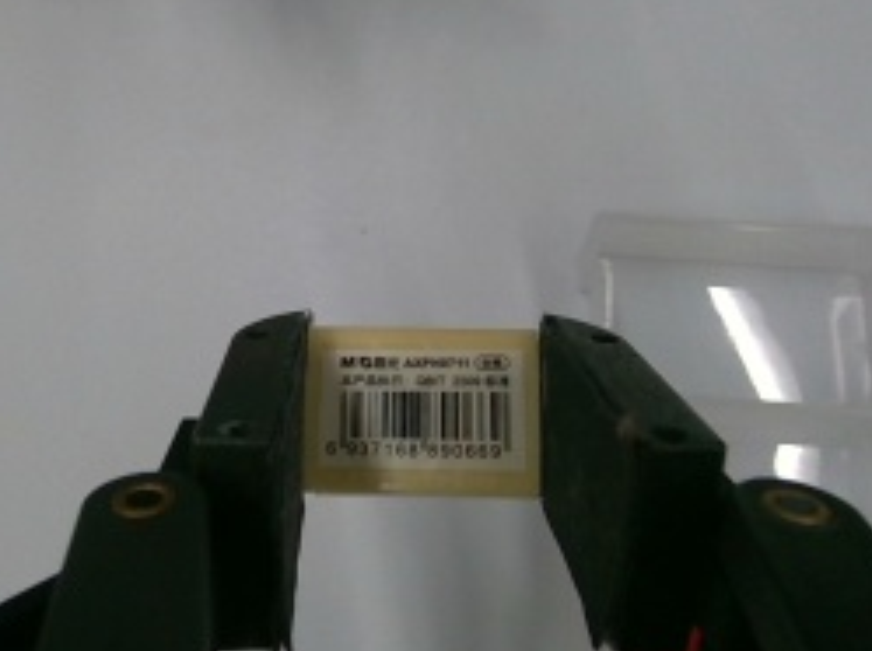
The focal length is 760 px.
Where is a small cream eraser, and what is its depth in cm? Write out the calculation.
Pixel: (421, 397)
Opposite edges: (421, 491), (423, 330)
Size in the image = √((423 − 421)² + (491 − 330)²) = 161 px
Physical size ≈ 1.8 cm
Depth = focal length × physical size / size in the image = 760 × 1.8 / 161 = 8.5 cm
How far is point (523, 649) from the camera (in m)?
0.165
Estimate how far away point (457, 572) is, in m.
0.171
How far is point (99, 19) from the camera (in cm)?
23.0
